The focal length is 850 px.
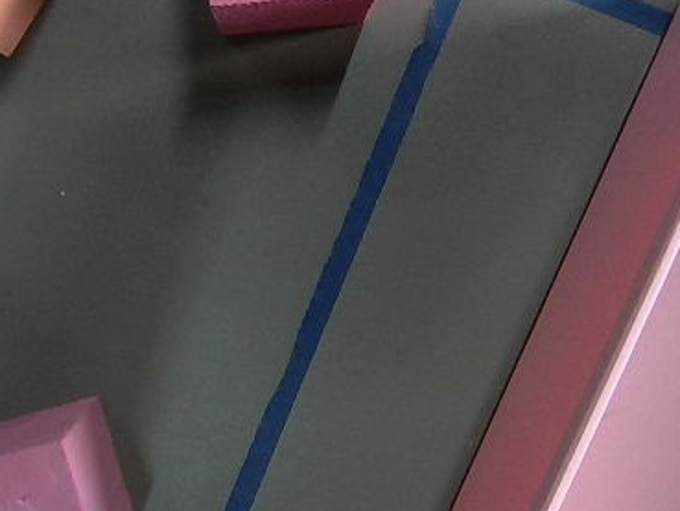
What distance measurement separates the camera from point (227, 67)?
13.84 inches

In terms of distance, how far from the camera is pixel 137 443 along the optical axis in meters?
0.361

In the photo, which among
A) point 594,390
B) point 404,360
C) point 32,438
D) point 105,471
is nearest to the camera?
point 594,390

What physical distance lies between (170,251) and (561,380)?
0.162 metres

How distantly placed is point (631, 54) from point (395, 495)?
20.9 centimetres

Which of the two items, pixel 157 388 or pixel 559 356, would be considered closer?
pixel 559 356

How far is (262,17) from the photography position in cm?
32.0

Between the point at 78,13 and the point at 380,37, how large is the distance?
127mm

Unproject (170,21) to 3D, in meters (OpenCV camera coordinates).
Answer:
(-0.071, -0.098, 0.348)

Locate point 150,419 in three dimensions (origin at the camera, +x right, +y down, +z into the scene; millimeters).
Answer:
(-81, 70, 361)

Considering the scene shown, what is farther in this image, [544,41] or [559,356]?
[544,41]

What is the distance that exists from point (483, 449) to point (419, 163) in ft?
0.397

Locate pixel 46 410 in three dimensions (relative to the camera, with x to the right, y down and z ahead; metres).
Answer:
(-0.125, 0.066, 0.357)

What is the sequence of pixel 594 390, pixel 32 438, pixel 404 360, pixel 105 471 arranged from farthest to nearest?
pixel 404 360 > pixel 105 471 > pixel 32 438 > pixel 594 390

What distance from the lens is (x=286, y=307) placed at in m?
0.361

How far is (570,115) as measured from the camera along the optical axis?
362 mm

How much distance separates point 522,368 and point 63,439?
7.23 inches

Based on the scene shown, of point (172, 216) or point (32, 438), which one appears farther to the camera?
point (172, 216)

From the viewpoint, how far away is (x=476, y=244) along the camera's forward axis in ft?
1.193

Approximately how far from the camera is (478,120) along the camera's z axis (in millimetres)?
360

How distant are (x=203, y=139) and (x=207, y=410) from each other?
0.115 m

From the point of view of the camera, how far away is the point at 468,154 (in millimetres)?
360

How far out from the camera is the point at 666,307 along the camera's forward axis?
14.52 inches
